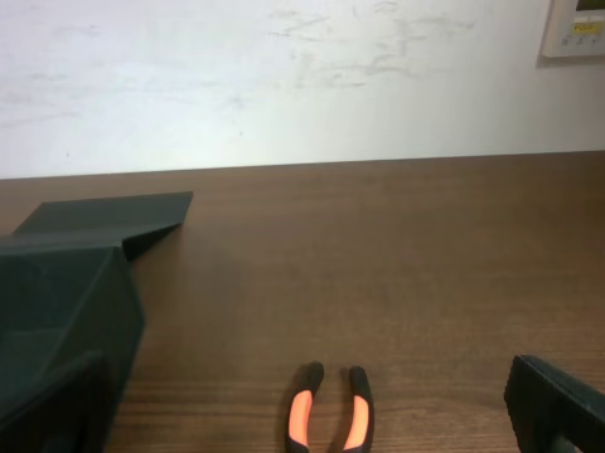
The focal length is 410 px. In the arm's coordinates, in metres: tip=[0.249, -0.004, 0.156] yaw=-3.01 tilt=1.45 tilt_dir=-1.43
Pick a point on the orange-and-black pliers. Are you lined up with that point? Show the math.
Orange-and-black pliers: pixel (314, 370)
Where the gripper would land if it went straight down: below the picture
Offset right in the picture ≈ -0.005 m
Offset up in the picture ≈ 0.131 m
Picture right, in the arm's axes = (cos(yaw), sin(yaw)) = (cos(-3.01), sin(-3.01)) = (-0.991, -0.131)
Picture up, in the arm's axes = (-sin(yaw), cos(yaw)) = (0.131, -0.991)
Move = offset right × picture right + offset up × picture up = -0.005 × (-0.991, -0.131) + 0.131 × (0.131, -0.991) = (0.022, -0.129) m
New position = tip + move = (0.249, -0.004) + (0.022, -0.129) = (0.271, -0.133) m
Distance to move = √(0.022² + (-0.129)²) = 0.131 m
Lined up (within 0.02 m)? 0.131 ≥ 0.02, so no
